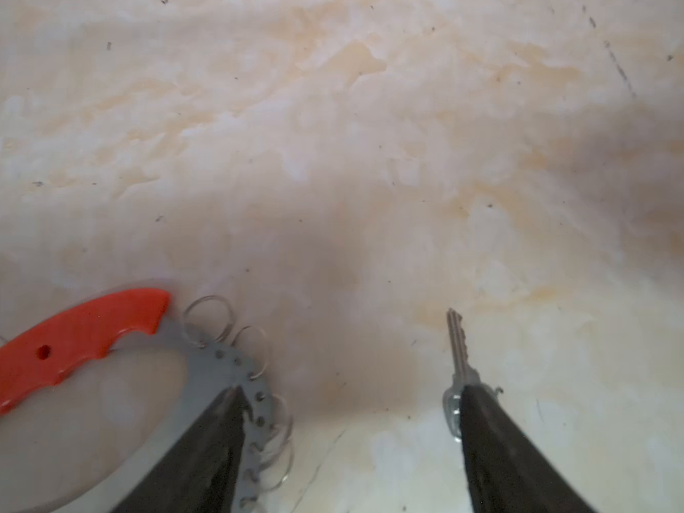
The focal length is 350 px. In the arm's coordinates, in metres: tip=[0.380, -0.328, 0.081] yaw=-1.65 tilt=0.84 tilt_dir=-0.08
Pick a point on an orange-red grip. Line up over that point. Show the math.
Orange-red grip: at (39, 358)
Going straight down, the gripper lands at: (348, 388)
Error right in the picture ≈ -0.147 m
Error up in the picture ≈ 0.013 m
Picture right, in the arm's axes = (cos(yaw), sin(yaw)) = (cos(-1.65), sin(-1.65)) = (-0.079, -0.997)
Picture up, in the arm's axes = (-sin(yaw), cos(yaw)) = (0.997, -0.079)
Move = error right · picture right + error up · picture up = -0.147 · (-0.079, -0.997) + 0.013 · (0.997, -0.079) = (0.025, 0.146) m
New position = tip + move = (0.380, -0.328) + (0.025, 0.146) = (0.405, -0.182) m
Length of the move = √(0.025² + 0.146²) = 0.148 m
Lined up before the move (within 0.02 m)? 0.148 ≥ 0.02, so no
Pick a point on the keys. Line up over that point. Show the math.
Keys: at (457, 348)
Going straight down, the gripper lands at: (348, 388)
Error right in the picture ≈ 0.052 m
Error up in the picture ≈ 0.015 m
Picture right, in the arm's axes = (cos(yaw), sin(yaw)) = (cos(-1.65), sin(-1.65)) = (-0.079, -0.997)
Picture up, in the arm's axes = (-sin(yaw), cos(yaw)) = (0.997, -0.079)
Move = error right · picture right + error up · picture up = 0.052 · (-0.079, -0.997) + 0.015 · (0.997, -0.079) = (0.011, -0.053) m
New position = tip + move = (0.380, -0.328) + (0.011, -0.053) = (0.391, -0.381) m
Length of the move = √(0.011² + (-0.053)²) = 0.054 m
Lined up before the move (within 0.02 m)? 0.054 ≥ 0.02, so no
